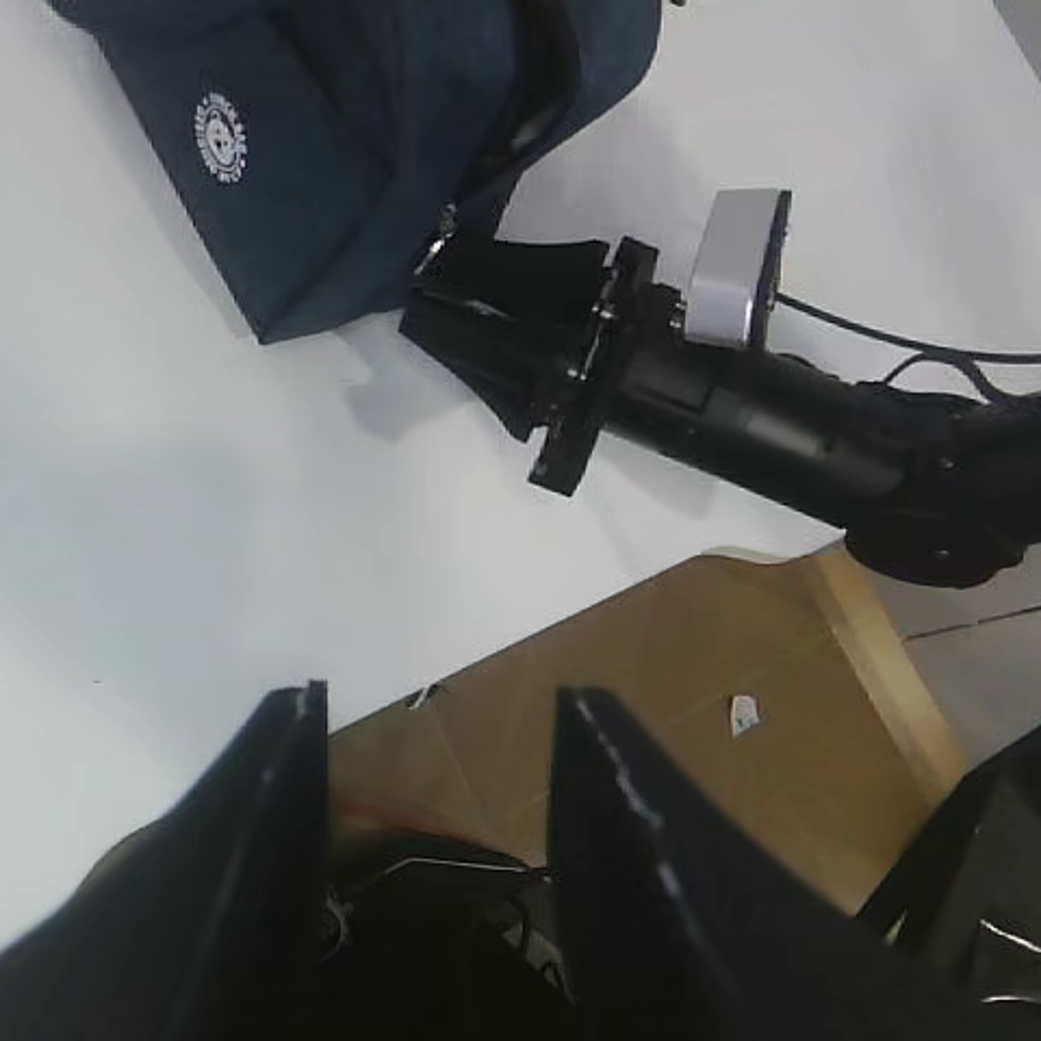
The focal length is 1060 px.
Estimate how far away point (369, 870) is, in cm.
113.8
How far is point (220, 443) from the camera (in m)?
0.470
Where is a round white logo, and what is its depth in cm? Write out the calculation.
Location: (222, 135)
Edge pixels: (220, 94), (220, 183)
Apparent size = 183 - 94 = 89 px
Actual size ≈ 3.7 cm
Distance = focal length · actual size / apparent size = 1060 · 3.7 / 89 = 44.1 cm
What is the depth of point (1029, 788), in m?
0.575
